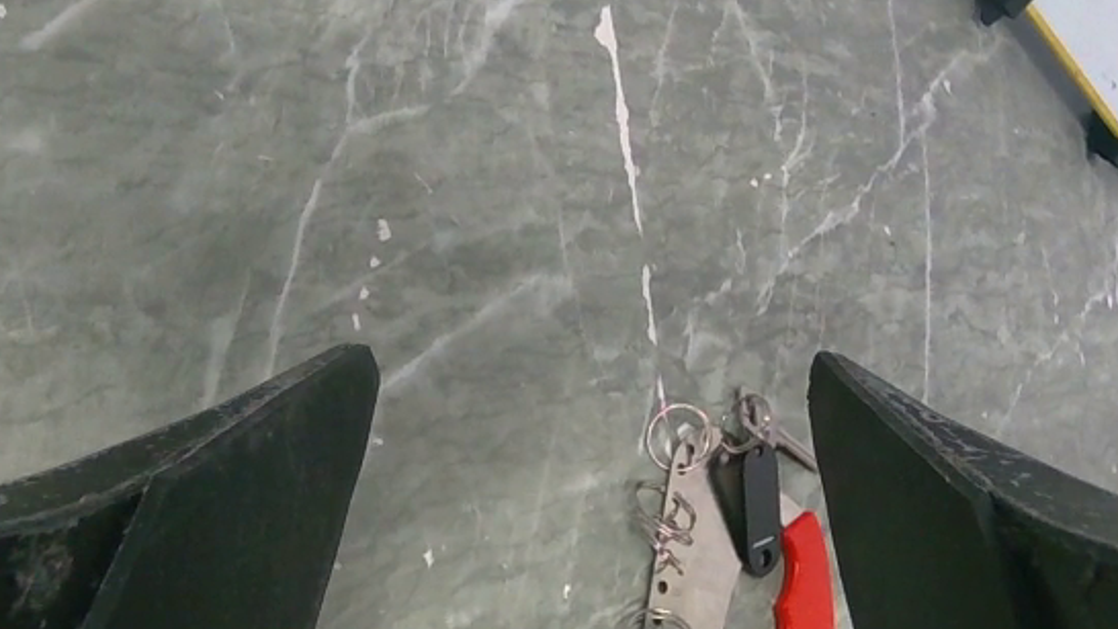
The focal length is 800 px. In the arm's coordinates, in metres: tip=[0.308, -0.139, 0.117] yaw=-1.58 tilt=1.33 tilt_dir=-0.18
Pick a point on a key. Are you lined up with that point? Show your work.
Key: at (758, 509)
Spot straight below the gripper: (409, 457)
Error right in the image ≈ 0.133 m
Error up in the image ≈ -0.005 m
Image right, in the arm's axes = (cos(yaw), sin(yaw)) = (cos(-1.58), sin(-1.58)) = (-0.009, -1.000)
Image up, in the arm's axes = (-sin(yaw), cos(yaw)) = (1.000, -0.009)
Move = error right * image right + error up * image up = 0.133 * (-0.009, -1.000) + (-0.005) * (1.000, -0.009) = (-0.006, -0.133) m
New position = tip + move = (0.308, -0.139) + (-0.006, -0.133) = (0.302, -0.272) m
Length of the move = sqrt((-0.006)^2 + (-0.133)^2) = 0.133 m
Lined up (within 0.02 m)? 0.133 >= 0.02, so no
